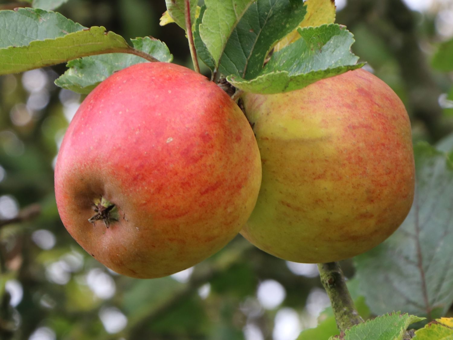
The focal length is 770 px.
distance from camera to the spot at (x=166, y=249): 10.3 in
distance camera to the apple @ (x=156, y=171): 9.9 in
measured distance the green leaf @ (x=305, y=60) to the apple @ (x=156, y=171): 2.5 in
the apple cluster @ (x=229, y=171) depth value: 10.4 in
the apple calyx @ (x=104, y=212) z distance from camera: 10.4 in
